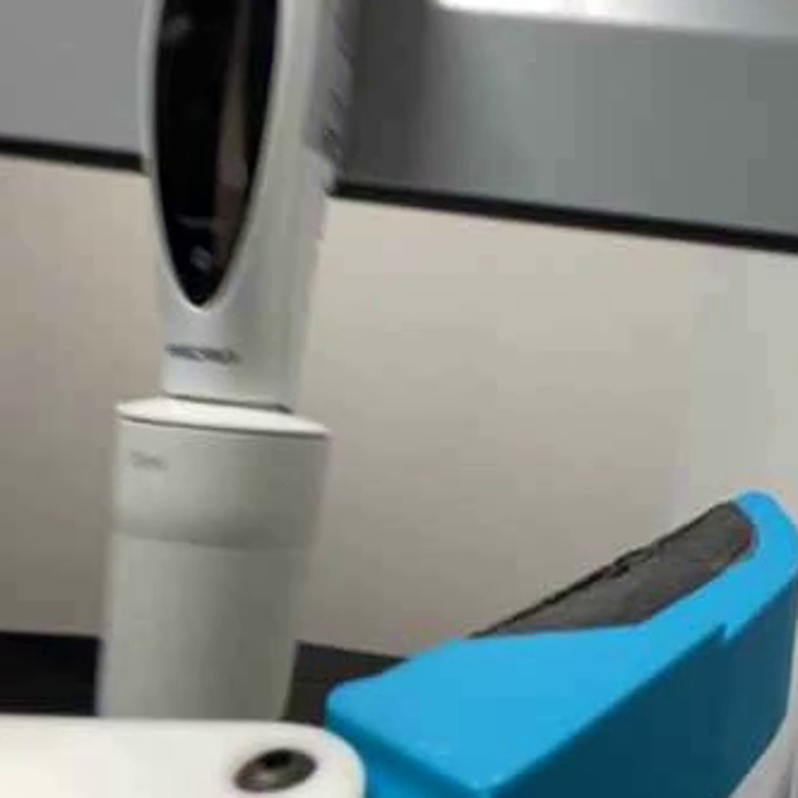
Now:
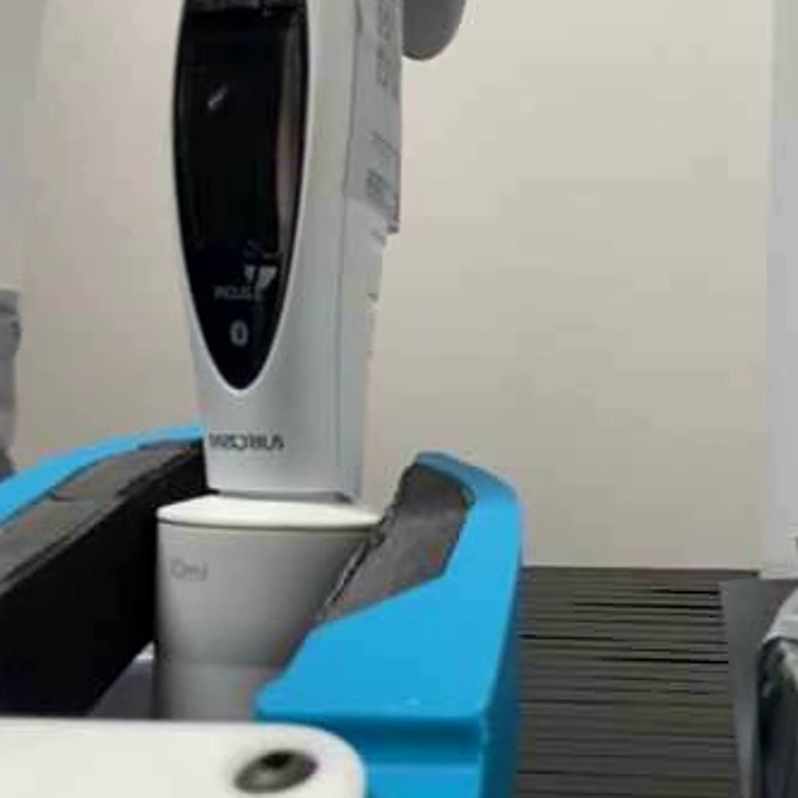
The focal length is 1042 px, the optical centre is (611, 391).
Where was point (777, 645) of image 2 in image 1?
out of view
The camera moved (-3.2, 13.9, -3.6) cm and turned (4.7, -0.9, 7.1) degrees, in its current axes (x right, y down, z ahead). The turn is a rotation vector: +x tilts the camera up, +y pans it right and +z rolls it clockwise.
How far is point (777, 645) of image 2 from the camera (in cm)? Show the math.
Same point in image 1: out of view, so can't triangulate
Depth ≈ 26.3 cm
